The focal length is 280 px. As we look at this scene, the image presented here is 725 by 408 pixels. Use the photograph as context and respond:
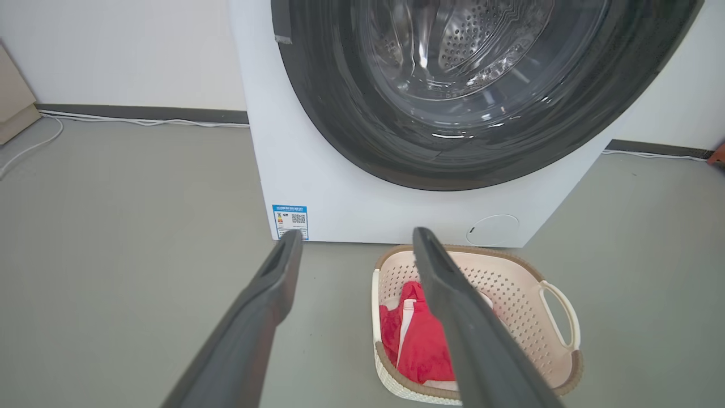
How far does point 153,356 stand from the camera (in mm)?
446

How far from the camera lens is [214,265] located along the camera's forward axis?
22.92 inches

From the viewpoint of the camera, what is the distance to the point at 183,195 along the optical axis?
717 millimetres

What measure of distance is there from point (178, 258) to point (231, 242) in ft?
0.357

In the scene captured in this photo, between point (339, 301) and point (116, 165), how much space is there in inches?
29.84

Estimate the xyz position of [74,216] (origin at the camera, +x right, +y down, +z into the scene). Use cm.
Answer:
(-69.2, 4.9, 64.4)

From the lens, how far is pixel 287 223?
1.902 ft

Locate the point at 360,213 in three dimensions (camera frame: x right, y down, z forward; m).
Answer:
(0.000, 0.035, 0.563)

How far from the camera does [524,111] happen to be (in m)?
0.402

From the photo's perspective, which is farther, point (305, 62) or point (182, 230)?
point (182, 230)

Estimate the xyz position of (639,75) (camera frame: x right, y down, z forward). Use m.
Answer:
(0.361, -0.157, 0.339)

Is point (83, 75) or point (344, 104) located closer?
point (344, 104)

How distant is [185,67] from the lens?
828 millimetres

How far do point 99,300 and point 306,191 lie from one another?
1.476 feet

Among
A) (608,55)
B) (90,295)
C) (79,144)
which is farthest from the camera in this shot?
(79,144)

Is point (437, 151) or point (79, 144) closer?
point (437, 151)

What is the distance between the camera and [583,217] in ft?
2.566

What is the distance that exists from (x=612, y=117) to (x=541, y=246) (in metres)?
0.406

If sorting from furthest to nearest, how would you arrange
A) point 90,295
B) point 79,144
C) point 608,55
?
1. point 79,144
2. point 90,295
3. point 608,55

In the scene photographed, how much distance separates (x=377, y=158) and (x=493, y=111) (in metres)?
0.190

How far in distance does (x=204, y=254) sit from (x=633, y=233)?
1.122 m

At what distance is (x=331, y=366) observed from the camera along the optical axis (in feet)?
1.517

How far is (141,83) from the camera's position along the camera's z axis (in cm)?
86.9
